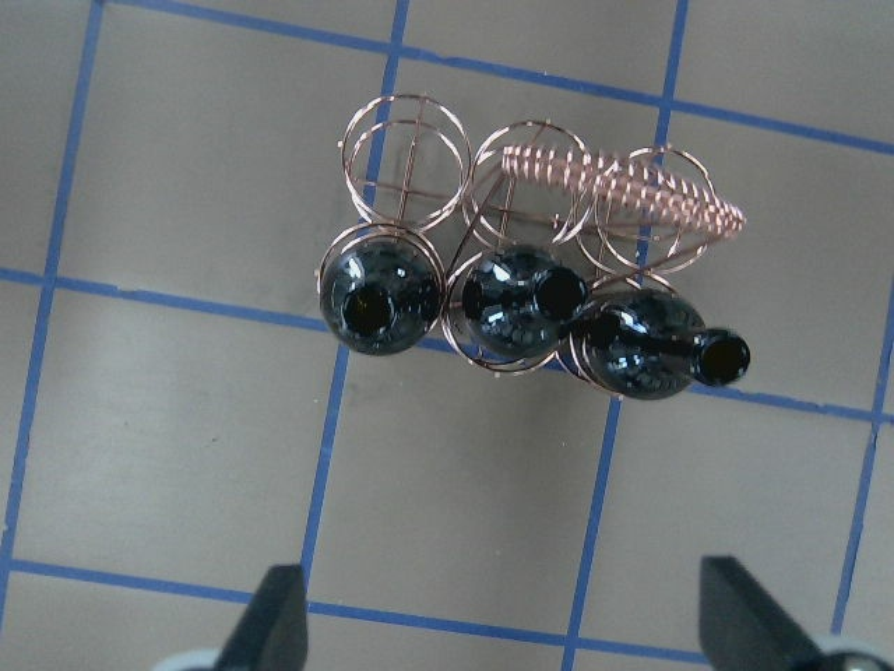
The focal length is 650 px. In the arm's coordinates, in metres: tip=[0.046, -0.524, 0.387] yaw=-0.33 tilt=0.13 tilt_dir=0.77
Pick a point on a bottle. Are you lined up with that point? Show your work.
Bottle: pixel (644, 345)
Spot straight below the gripper: (438, 417)
Gap right in the image ≈ 0.115 m
Gap up in the image ≈ 0.056 m
Image right, in the arm's axes = (cos(yaw), sin(yaw)) = (cos(-0.33), sin(-0.33)) = (0.946, -0.324)
Image up, in the arm's axes = (-sin(yaw), cos(yaw)) = (0.324, 0.946)
Move = gap right * image right + gap up * image up = 0.115 * (0.946, -0.324) + 0.056 * (0.324, 0.946) = (0.127, 0.016) m
Target = tip + move = (0.046, -0.524) + (0.127, 0.016) = (0.173, -0.508) m
Distance to move = sqrt(0.127^2 + 0.016^2) = 0.128 m
Lined up (within 0.02 m)? 0.128 >= 0.02, so no
